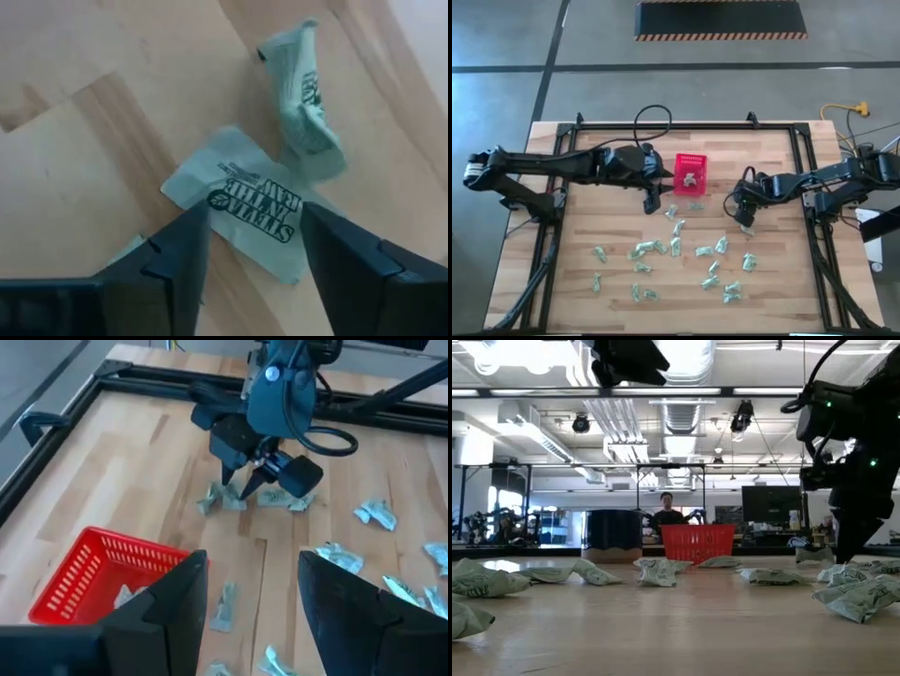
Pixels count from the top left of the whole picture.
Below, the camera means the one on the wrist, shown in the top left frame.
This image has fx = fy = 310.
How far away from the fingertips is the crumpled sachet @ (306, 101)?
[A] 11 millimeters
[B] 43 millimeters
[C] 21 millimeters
[B]
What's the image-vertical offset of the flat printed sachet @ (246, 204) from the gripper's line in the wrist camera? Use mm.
7 millimeters up
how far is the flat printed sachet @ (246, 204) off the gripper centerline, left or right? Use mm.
6 millimeters left
